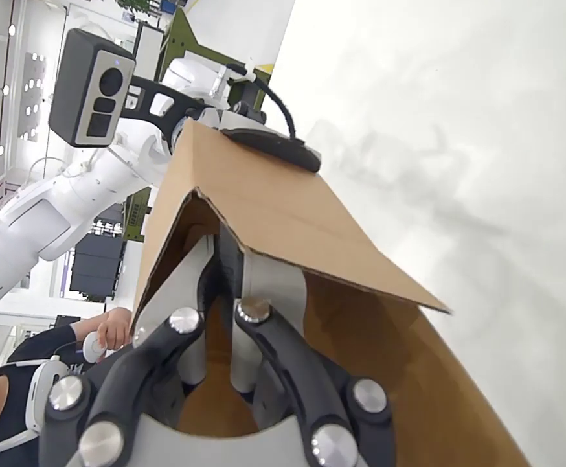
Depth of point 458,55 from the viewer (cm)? approximately 27.9 cm
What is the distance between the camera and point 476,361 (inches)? approximately 9.3 in
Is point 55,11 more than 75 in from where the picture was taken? yes
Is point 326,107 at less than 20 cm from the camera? no
